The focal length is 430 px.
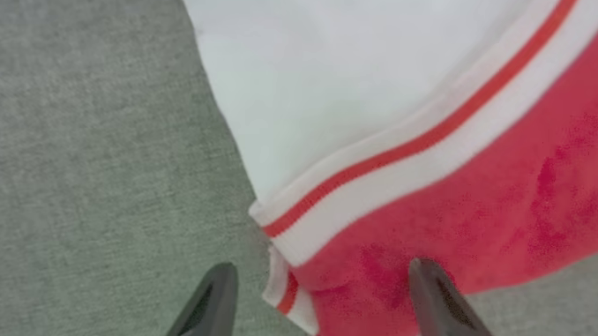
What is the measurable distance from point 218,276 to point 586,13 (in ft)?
0.34

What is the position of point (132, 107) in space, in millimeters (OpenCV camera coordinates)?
(-43, -16, 118)

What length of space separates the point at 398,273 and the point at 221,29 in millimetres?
74

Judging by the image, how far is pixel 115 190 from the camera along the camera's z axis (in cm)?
11.8

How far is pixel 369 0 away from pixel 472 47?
0.03 metres

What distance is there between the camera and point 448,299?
8.6 cm

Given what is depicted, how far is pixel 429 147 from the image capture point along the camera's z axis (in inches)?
4.02

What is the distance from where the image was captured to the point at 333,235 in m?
0.10

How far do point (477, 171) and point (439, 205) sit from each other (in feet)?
0.04

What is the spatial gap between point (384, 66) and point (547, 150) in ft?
0.14

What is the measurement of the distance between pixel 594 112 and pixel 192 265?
0.11 meters

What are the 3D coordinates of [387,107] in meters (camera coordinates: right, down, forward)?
(0.021, -0.015, 0.105)

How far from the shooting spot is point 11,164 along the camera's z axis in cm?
12.2

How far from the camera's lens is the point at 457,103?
0.334ft

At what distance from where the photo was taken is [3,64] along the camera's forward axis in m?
0.12

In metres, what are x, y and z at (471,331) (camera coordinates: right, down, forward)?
(0.031, 0.029, 0.075)

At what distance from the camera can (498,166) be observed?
10.1cm

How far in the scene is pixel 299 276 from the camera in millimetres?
106
